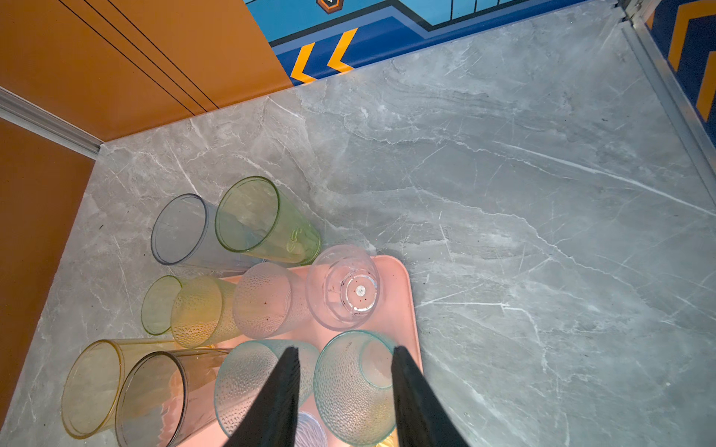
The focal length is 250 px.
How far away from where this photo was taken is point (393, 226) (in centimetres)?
36.7

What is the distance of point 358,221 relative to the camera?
1.266 ft

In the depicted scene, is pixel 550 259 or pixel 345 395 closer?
pixel 345 395

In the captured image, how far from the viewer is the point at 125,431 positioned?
0.775ft

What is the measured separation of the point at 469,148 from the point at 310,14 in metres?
0.337

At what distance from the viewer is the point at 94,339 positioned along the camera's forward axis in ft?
1.538

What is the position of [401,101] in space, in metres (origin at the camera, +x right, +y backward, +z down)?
(0.089, -0.431, -0.188)

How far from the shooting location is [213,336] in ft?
0.941

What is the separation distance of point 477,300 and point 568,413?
4.85 inches

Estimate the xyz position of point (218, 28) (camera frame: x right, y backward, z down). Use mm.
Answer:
(-232, -440, -312)

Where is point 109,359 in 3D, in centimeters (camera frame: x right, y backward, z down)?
(-26.1, -27.2, 14.3)

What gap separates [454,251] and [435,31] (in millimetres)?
377

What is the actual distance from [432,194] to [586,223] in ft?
0.587

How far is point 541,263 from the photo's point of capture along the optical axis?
0.299 metres

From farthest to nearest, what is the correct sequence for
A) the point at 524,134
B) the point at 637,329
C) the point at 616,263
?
1. the point at 524,134
2. the point at 616,263
3. the point at 637,329

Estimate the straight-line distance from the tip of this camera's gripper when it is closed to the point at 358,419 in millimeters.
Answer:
152

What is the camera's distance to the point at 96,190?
0.615 metres

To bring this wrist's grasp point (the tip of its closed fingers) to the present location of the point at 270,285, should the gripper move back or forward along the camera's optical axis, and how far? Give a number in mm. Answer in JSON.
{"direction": "forward", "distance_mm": 188}

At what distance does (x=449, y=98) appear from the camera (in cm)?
40.5

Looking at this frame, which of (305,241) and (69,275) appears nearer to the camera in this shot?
(305,241)

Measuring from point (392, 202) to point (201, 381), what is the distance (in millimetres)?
302

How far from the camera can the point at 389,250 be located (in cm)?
35.9

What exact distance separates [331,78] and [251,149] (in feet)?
0.671

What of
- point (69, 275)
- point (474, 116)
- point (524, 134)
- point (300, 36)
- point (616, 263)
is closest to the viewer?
point (616, 263)

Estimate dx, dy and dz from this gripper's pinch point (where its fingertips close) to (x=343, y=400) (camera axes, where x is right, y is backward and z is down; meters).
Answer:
(-0.006, -0.119, 0.094)

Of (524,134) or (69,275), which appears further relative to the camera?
(69,275)

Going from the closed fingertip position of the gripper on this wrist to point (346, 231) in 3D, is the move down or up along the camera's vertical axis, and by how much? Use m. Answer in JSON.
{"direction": "up", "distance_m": 0.031}
